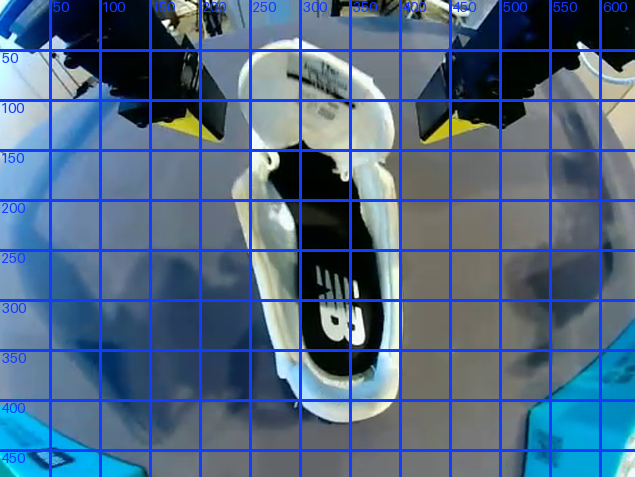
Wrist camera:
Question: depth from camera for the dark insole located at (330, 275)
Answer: about 190 millimetres

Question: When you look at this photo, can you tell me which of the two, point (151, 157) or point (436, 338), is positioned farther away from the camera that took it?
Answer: point (151, 157)

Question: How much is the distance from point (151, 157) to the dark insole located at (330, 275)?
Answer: about 264 millimetres

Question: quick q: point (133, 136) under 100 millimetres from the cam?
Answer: no

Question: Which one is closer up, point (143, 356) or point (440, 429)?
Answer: point (440, 429)

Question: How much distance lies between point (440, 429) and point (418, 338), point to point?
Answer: about 93 millimetres

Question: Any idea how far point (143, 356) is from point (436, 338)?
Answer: about 274 millimetres

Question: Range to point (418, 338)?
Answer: about 207 millimetres

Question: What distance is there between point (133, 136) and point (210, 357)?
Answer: about 309 millimetres

